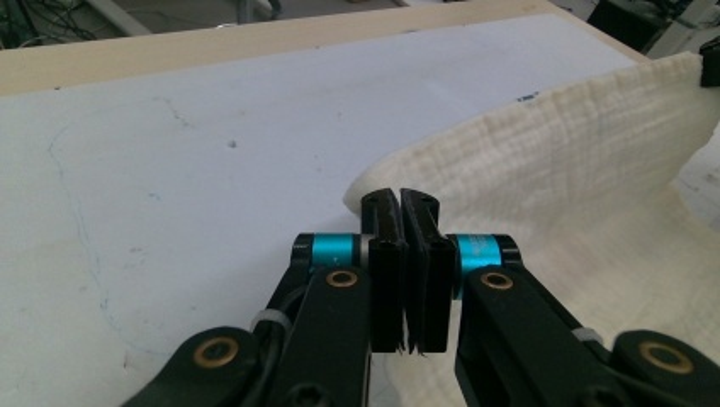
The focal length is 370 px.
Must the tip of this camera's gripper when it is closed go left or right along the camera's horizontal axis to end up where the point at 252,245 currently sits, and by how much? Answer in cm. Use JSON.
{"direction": "left", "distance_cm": 6.7}

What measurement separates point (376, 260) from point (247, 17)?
1218 mm

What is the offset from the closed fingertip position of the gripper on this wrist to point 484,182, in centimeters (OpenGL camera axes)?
(4.7, 1.7, -5.3)

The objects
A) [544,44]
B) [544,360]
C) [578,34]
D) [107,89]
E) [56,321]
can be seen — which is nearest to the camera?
[544,360]

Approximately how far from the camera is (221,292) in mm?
176

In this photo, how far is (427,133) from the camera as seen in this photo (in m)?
0.289

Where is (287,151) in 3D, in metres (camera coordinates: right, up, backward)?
(-0.048, 0.035, -0.245)

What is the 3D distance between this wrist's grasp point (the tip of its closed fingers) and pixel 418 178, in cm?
3.5

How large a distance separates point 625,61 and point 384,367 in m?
0.521

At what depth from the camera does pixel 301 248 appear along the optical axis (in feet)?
0.281

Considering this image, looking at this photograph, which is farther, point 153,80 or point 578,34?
point 578,34

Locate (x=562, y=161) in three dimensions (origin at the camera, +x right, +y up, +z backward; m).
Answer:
(0.108, 0.022, -0.195)

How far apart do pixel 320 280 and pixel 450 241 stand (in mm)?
29

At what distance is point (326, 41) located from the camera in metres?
0.353

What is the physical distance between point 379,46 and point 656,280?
29.8 cm

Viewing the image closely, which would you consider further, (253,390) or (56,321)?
(56,321)

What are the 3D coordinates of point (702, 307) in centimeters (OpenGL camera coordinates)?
(21.5, -6.6, -23.1)

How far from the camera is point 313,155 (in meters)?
0.248

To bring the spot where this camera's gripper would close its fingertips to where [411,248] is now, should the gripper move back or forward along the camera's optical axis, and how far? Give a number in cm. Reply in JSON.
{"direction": "back", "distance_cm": 2.9}

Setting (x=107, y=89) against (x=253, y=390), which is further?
(x=107, y=89)

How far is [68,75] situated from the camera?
0.251 meters

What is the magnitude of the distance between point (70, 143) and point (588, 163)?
0.977 feet

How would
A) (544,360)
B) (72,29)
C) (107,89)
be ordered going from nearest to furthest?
(544,360)
(107,89)
(72,29)

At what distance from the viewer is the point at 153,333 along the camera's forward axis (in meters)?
0.158

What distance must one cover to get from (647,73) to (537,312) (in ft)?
0.745

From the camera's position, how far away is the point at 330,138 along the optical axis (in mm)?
262

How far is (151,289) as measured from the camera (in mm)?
170
